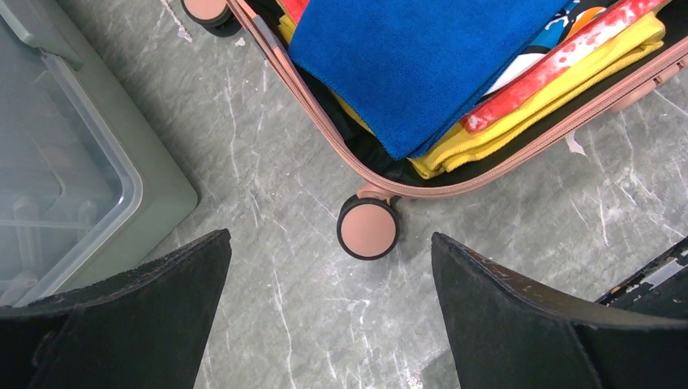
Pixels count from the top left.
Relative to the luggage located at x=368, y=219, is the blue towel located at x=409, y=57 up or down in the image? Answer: Up.
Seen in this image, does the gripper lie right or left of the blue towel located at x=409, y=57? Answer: Left.
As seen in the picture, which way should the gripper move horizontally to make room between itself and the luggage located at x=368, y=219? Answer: Left.
